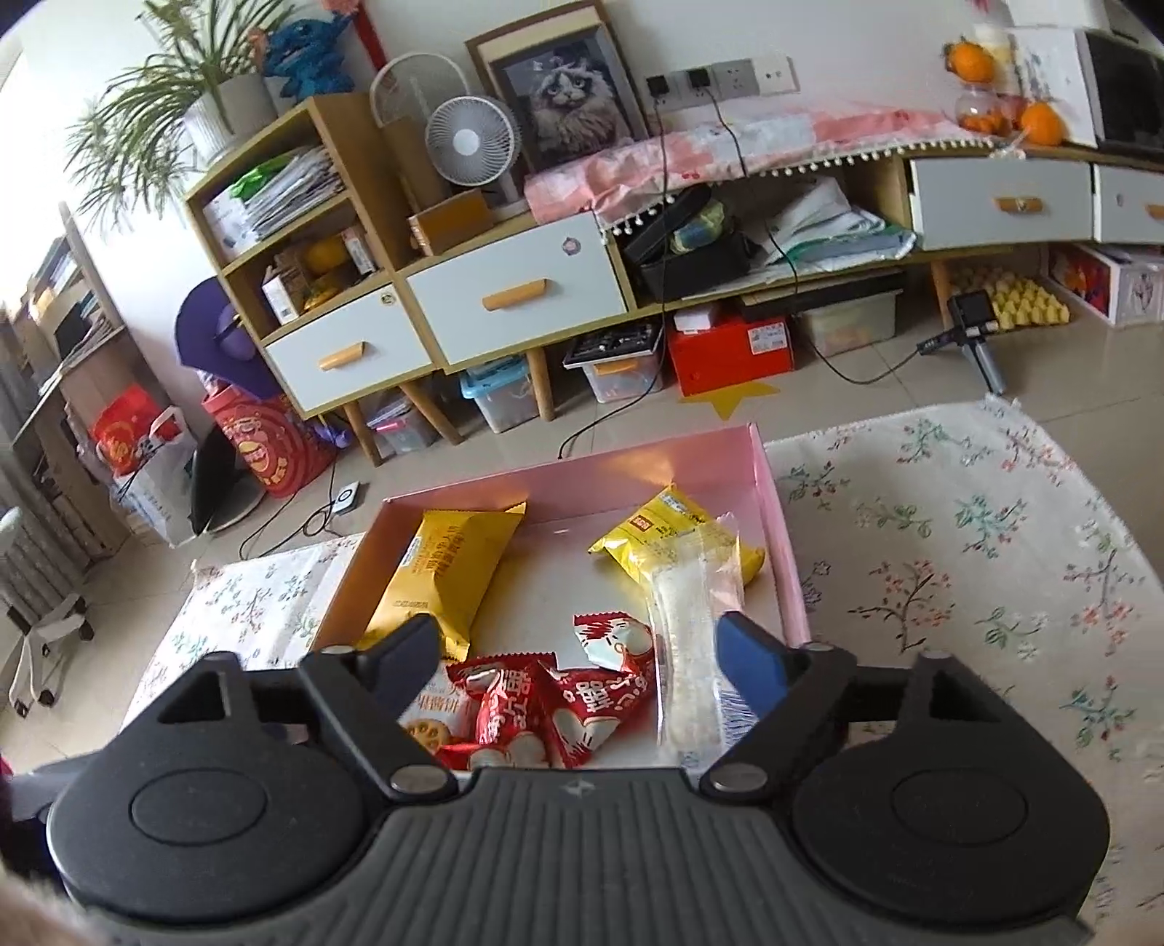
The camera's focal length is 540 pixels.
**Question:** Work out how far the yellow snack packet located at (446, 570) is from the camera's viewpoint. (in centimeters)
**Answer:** 28.7cm

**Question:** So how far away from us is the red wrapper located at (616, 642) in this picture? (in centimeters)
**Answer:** 22.4cm

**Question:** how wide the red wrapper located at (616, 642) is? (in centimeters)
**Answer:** 3.1cm

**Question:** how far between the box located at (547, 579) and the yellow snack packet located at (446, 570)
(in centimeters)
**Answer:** 6.3cm

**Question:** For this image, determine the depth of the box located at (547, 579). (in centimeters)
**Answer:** 31.9cm

